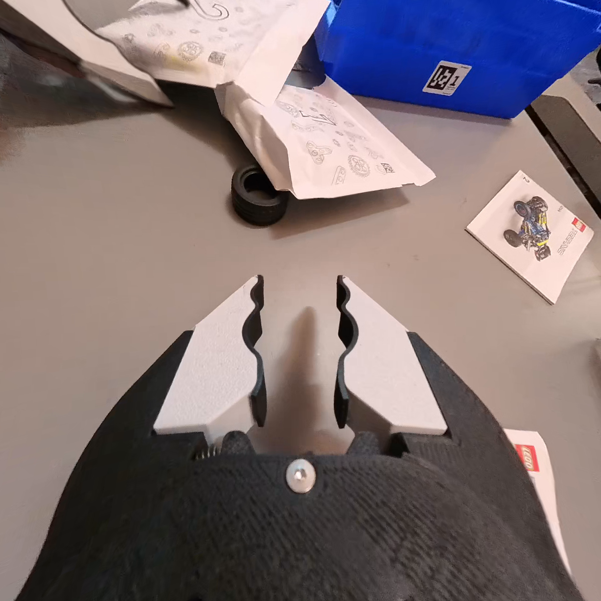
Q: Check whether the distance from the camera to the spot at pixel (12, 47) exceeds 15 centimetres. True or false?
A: True
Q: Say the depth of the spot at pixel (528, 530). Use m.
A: That's 0.046 metres.
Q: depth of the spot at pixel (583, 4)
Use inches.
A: It's roughly 10.8 inches from the lens.
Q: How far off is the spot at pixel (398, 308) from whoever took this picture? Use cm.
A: Somewhere near 19.8 centimetres.
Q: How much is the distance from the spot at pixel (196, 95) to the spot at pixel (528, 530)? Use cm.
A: About 33.1 centimetres.
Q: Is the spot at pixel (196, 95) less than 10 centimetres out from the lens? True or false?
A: False
